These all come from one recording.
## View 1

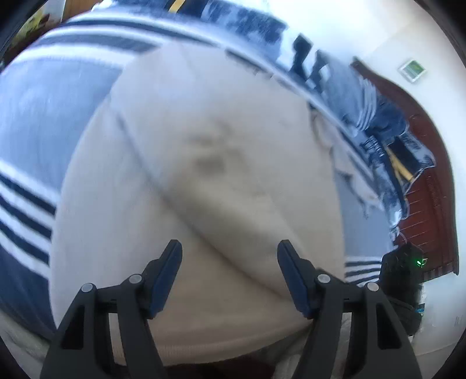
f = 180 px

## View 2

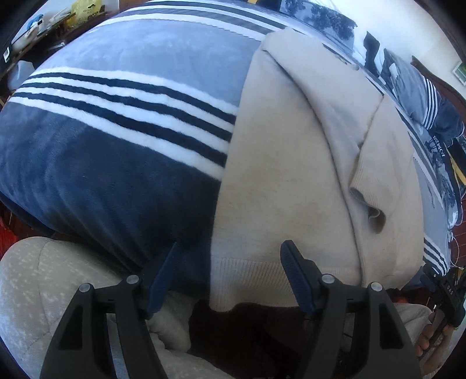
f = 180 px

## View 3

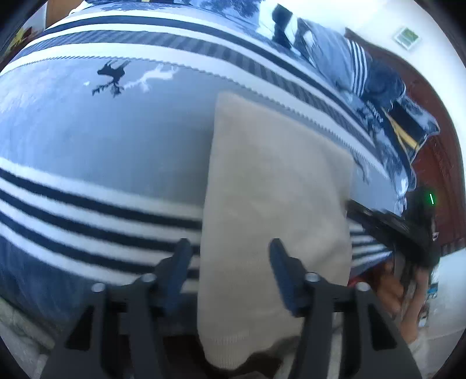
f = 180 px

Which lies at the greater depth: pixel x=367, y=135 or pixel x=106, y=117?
pixel x=367, y=135

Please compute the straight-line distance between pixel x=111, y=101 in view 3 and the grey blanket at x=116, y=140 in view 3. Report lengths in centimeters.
6.5

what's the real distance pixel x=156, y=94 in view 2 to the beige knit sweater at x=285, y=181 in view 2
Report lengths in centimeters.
15.1

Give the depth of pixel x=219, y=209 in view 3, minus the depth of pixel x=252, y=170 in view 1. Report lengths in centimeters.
-6.0

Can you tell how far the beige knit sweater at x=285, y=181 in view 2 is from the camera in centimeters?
14.7

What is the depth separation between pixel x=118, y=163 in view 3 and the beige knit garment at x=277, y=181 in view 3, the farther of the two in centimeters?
3.8

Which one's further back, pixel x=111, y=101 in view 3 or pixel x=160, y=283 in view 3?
pixel x=111, y=101 in view 3

